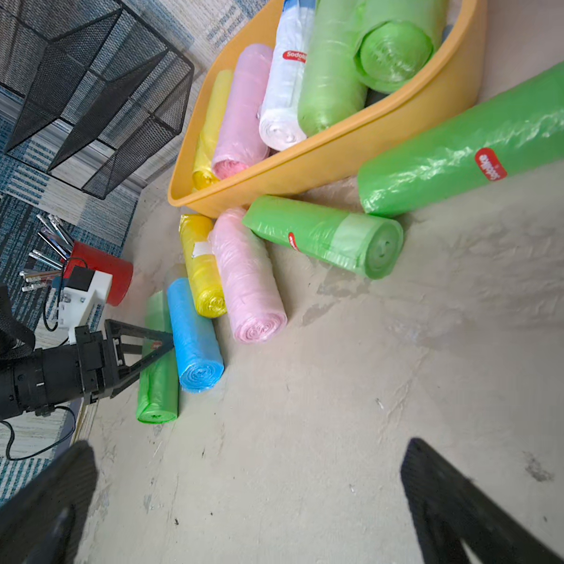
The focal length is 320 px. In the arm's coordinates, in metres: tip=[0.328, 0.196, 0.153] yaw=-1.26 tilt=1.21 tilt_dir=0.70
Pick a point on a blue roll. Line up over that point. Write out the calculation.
Blue roll: pixel (200, 361)
Going straight down, the gripper lands at: (428, 482)
Gap right in the picture ≈ -0.180 m
Gap up in the picture ≈ 0.103 m
Picture right, in the arm's axes = (cos(yaw), sin(yaw)) = (cos(-1.26), sin(-1.26)) = (0.306, -0.952)
Picture up, in the arm's axes = (-sin(yaw), cos(yaw)) = (0.952, 0.306)
Move = gap right × picture right + gap up × picture up = -0.180 × (0.306, -0.952) + 0.103 × (0.952, 0.306) = (0.043, 0.203) m
Target = tip + move = (0.328, 0.196) + (0.043, 0.203) = (0.371, 0.399) m
Distance to move = √(0.043² + 0.203²) = 0.208 m
Lined up before the move (within 0.02 m)? 0.208 ≥ 0.02, so no
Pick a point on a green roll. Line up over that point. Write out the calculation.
Green roll: pixel (356, 241)
Going straight down, the gripper lands at: (428, 482)
Gap right in the picture ≈ 0.008 m (measured parallel to the ground, though from here the point appears left of the landing spot)
Gap up in the picture ≈ 0.131 m
Picture right, in the arm's axes = (cos(yaw), sin(yaw)) = (cos(-1.26), sin(-1.26)) = (0.306, -0.952)
Picture up, in the arm's axes = (-sin(yaw), cos(yaw)) = (0.952, 0.306)
Move = gap right × picture right + gap up × picture up = 0.008 × (0.306, -0.952) + 0.131 × (0.952, 0.306) = (0.127, 0.032) m
Target = tip + move = (0.328, 0.196) + (0.127, 0.032) = (0.455, 0.228) m
Distance to move = √(0.127² + 0.032²) = 0.131 m
Lined up before the move (within 0.02 m)? 0.131 ≥ 0.02, so no
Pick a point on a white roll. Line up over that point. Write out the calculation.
White roll: pixel (281, 132)
Going straight down, the gripper lands at: (428, 482)
Gap right in the picture ≈ -0.023 m
Gap up in the picture ≈ 0.246 m
Picture right, in the arm's axes = (cos(yaw), sin(yaw)) = (cos(-1.26), sin(-1.26)) = (0.306, -0.952)
Picture up, in the arm's axes = (-sin(yaw), cos(yaw)) = (0.952, 0.306)
Move = gap right × picture right + gap up × picture up = -0.023 × (0.306, -0.952) + 0.246 × (0.952, 0.306) = (0.227, 0.097) m
Target = tip + move = (0.328, 0.196) + (0.227, 0.097) = (0.555, 0.293) m
Distance to move = √(0.227² + 0.097²) = 0.247 m
Lined up before the move (within 0.02 m)? 0.247 ≥ 0.02, so no
